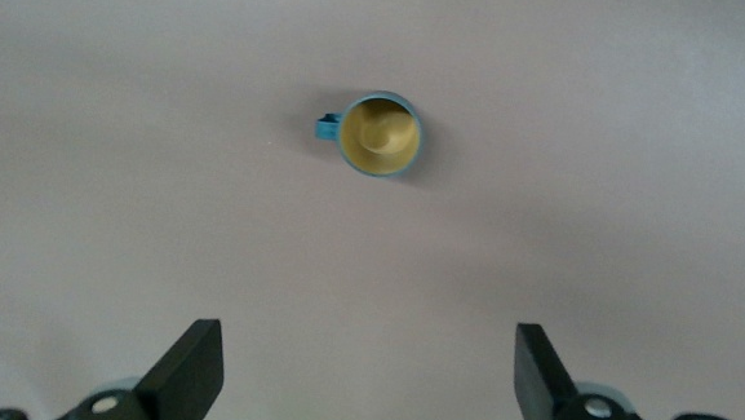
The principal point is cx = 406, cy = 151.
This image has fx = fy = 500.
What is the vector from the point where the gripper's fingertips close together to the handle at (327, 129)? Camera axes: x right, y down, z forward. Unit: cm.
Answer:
[-6.7, -8.2, 33.1]
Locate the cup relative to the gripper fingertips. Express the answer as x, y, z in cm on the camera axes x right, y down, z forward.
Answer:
[-2.1, -8.1, 41.5]
